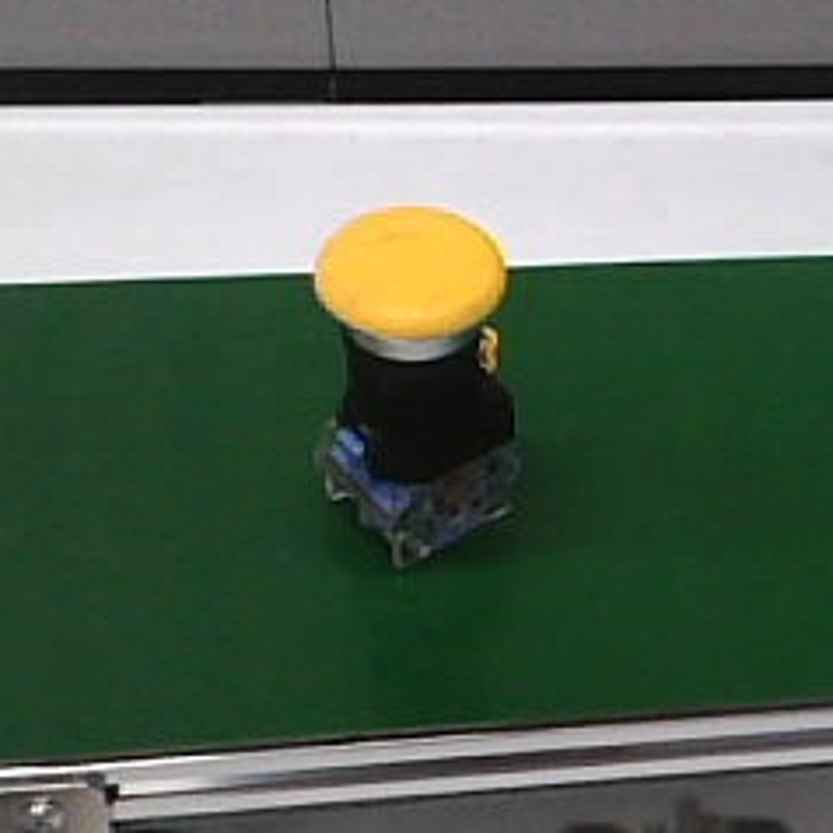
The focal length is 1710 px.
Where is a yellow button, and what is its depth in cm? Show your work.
Location: (407, 271)
Endpoints: (316, 274), (505, 274)
Size in the image = 505 - 316 = 189 px
Actual size ≈ 3.7 cm
Distance = focal length * actual size / size in the image = 1710 * 3.7 / 189 = 33.5 cm
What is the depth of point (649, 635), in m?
0.37
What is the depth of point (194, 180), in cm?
57.9
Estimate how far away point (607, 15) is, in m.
0.61
